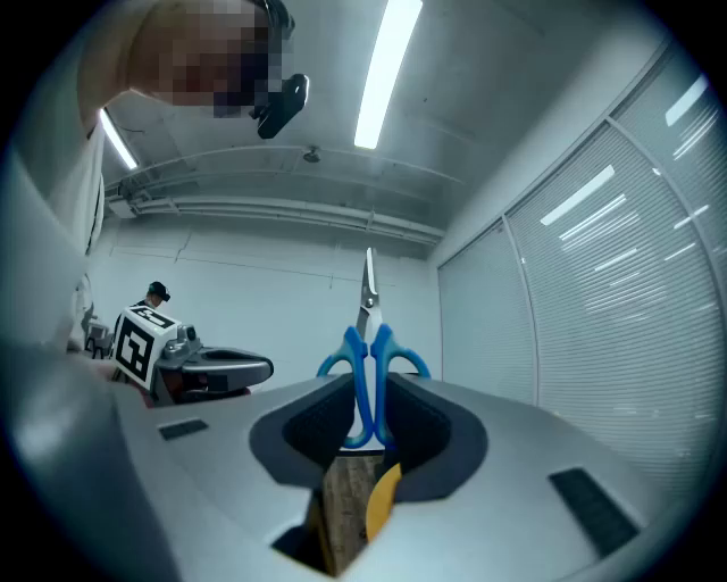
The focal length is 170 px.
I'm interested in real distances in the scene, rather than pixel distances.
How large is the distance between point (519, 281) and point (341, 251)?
6.525 feet

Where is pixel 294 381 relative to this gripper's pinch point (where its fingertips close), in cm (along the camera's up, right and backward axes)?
(-97.2, -79.0, -161.6)

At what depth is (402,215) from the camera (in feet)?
7.935

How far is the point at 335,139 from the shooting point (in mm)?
1712

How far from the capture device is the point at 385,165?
201.0cm

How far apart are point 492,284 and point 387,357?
4.998 ft

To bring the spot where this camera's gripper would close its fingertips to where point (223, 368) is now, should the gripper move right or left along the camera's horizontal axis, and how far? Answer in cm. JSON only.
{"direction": "left", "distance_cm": 14.7}

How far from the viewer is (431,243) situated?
2.175 m

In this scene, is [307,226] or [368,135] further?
[307,226]

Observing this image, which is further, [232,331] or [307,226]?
[307,226]

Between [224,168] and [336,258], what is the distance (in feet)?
7.919

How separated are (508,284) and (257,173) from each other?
339.1cm

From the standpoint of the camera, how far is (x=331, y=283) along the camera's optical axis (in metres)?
2.136

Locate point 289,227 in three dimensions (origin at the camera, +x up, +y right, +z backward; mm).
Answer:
(906, -1119, -2315)

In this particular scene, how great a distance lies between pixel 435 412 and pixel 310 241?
2474 mm

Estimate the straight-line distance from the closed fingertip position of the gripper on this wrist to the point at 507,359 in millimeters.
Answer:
1427

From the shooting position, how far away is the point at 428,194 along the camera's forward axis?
2.132 metres

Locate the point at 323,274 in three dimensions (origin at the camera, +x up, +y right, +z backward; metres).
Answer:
(0.198, -0.546, -2.161)

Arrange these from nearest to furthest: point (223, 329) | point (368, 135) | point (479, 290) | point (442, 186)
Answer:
1. point (368, 135)
2. point (479, 290)
3. point (223, 329)
4. point (442, 186)

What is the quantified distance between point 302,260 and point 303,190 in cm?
112.5

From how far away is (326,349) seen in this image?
1881 millimetres

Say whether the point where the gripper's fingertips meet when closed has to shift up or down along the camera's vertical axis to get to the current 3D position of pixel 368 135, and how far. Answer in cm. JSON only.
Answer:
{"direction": "up", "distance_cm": 131.5}

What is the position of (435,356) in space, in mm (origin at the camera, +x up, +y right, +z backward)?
(-781, 820, -1874)

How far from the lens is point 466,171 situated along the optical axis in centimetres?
153.6

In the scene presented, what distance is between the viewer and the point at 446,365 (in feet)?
5.512

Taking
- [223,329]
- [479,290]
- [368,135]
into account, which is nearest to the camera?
[368,135]

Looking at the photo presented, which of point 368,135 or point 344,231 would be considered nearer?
point 368,135
